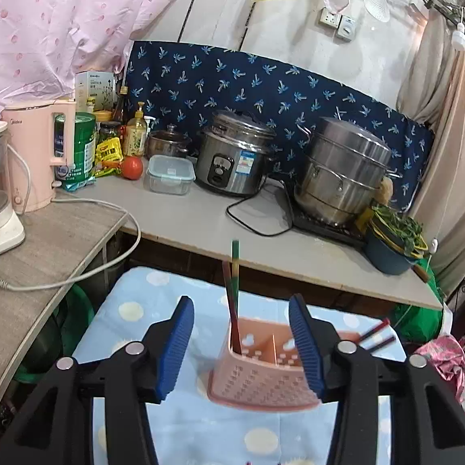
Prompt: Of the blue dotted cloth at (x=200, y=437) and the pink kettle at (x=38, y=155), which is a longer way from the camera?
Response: The pink kettle sits farther back.

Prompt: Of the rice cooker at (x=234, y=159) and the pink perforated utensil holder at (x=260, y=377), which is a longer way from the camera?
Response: The rice cooker sits farther back.

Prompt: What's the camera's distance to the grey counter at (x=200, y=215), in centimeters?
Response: I'd estimate 67.3 cm.

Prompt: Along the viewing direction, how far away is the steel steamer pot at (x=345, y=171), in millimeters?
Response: The depth is 666 mm.

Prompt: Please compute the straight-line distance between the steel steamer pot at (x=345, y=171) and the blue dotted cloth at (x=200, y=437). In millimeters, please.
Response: I get 720 mm.

